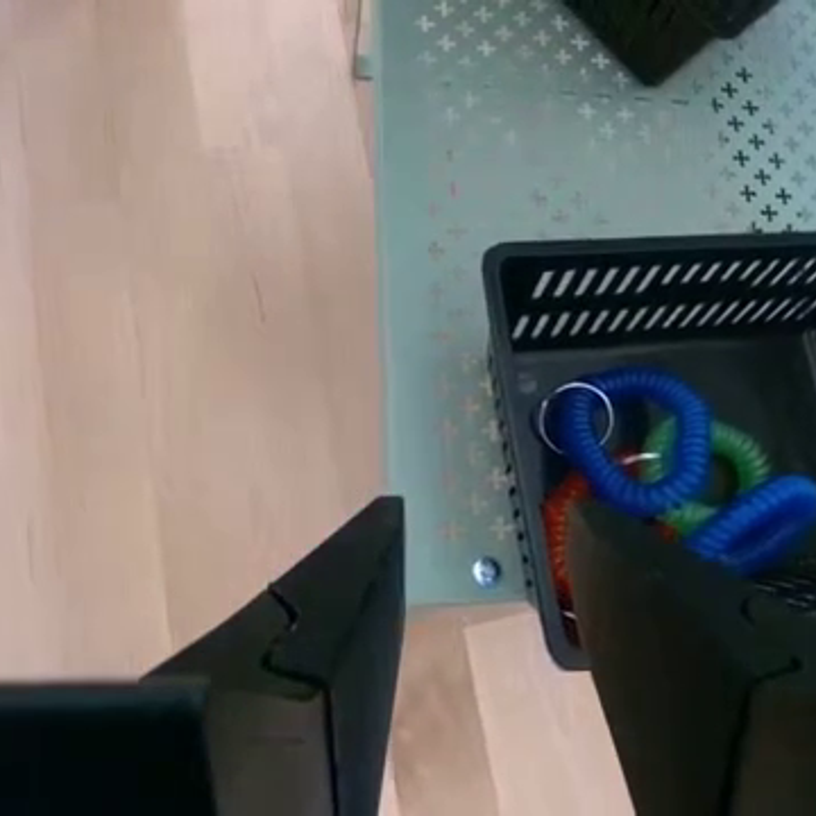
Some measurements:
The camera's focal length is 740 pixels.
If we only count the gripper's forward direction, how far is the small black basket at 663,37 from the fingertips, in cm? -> It's 21.6 cm.
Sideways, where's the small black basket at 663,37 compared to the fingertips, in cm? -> Probably 8.0 cm to the right.
